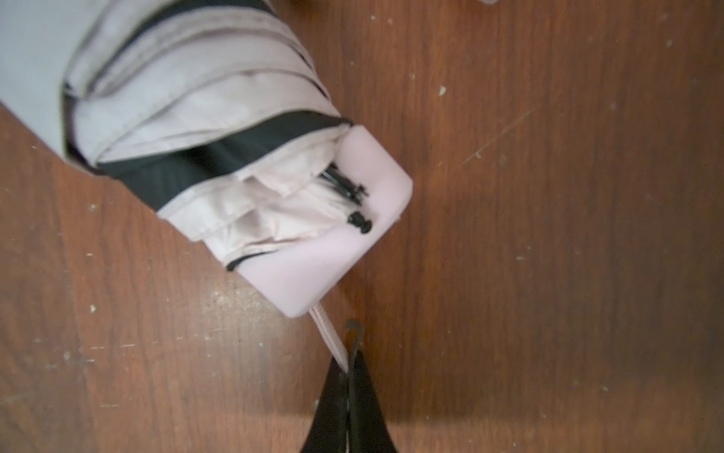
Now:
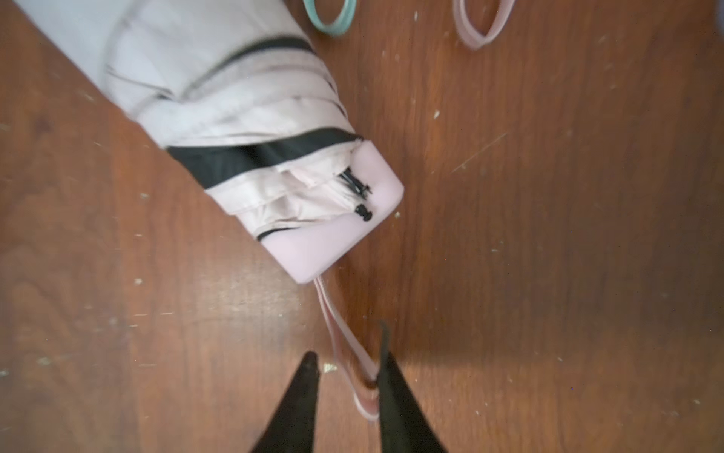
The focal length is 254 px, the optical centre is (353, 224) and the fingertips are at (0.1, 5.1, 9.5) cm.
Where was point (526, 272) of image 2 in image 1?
[561, 283]
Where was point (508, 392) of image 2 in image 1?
[541, 430]
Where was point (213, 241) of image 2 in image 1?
[176, 259]
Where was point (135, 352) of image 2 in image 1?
[94, 390]
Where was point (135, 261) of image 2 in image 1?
[88, 285]
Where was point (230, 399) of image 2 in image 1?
[207, 443]
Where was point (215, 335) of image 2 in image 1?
[185, 369]
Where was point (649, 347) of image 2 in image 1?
[718, 373]
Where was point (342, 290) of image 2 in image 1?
[334, 313]
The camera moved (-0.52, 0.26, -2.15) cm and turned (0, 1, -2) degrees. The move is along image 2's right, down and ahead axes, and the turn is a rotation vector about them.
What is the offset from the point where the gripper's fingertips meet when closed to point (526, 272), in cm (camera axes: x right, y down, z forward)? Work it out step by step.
Same point in image 1: (561, 283)
Lens distortion: small
With the camera's turn undone = (561, 283) rotated by (0, -1, 2) degrees = (552, 289)
Parallax in x = 552 - 526 = 26 px
Pixels from centre = 552 - 353 = 199 px
Depth = (focal length * move right - pixels from centre * move ahead) / parallax = (254 * (-0.52) - 199 * (-2.15)) / 26 = (-132.08 - (-427.85)) / 26 = 295.77 / 26 = 11.4 cm
Right of the camera ≈ 7.8 cm
Down from the camera ≈ 2.0 cm
Offset = (right, down, depth) - fingertips = (7.8, 2.0, 11.4) - (0.1, 5.1, 9.5) = (7.7, -3.1, 1.9) cm
Between the fingers? no
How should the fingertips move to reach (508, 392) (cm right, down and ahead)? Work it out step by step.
Same point in image 1: (541, 430)
Lens distortion: small
With the camera's turn undone = (541, 430) rotated by (0, -1, 2) degrees = (527, 434)
Parallax in y = 434 - 392 = 42 px
Pixels from centre = 434 - 224 = 210 px
Depth = (focal length * move down - pixels from centre * move ahead) / parallax = (254 * 0.26 - 210 * (-2.15)) / 42 = (66.04 - (-451.5)) / 42 = 517.54 / 42 = 12.3 cm
Right of the camera ≈ 7.6 cm
Down from the camera ≈ 7.6 cm
Offset = (right, down, depth) - fingertips = (7.6, 7.6, 12.3) - (0.1, 5.1, 9.5) = (7.5, 2.5, 2.8) cm
Between the fingers? no
